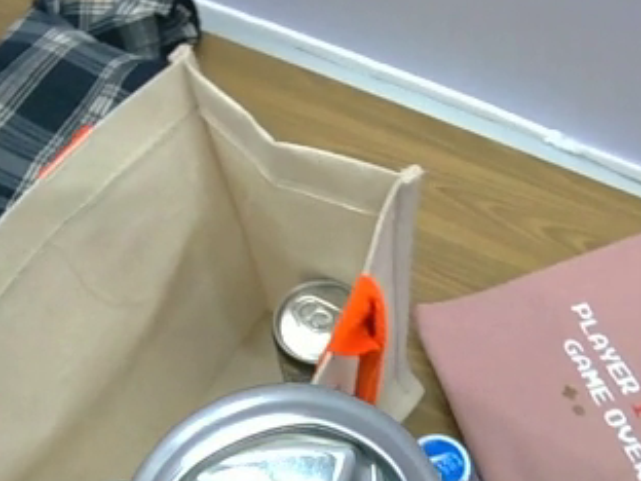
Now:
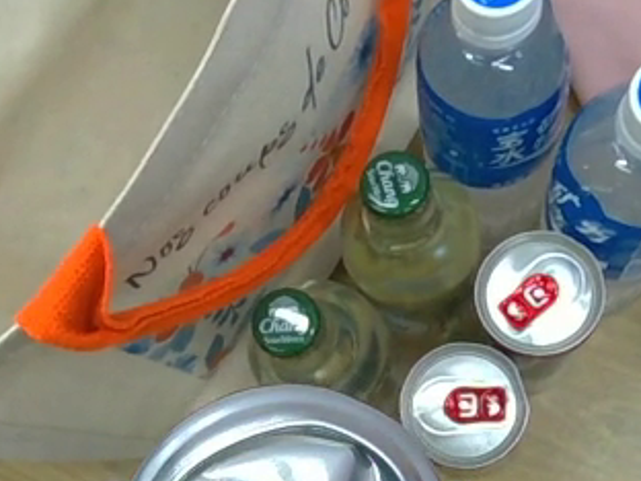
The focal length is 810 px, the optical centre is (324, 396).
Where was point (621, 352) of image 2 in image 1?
out of view
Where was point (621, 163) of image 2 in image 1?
out of view
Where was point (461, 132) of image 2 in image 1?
out of view
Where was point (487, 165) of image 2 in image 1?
out of view
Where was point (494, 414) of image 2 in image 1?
out of view
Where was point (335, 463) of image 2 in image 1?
moved
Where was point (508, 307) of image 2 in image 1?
out of view
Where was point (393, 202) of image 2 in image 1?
out of view
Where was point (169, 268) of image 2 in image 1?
out of view
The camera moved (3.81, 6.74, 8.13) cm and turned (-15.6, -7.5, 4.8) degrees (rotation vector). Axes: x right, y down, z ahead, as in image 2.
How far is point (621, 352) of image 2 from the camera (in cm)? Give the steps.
In image 1: out of view, so can't triangulate
Depth ≈ 44.5 cm
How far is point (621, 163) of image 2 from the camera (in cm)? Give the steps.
In image 1: out of view, so can't triangulate
Depth ≈ 28.2 cm
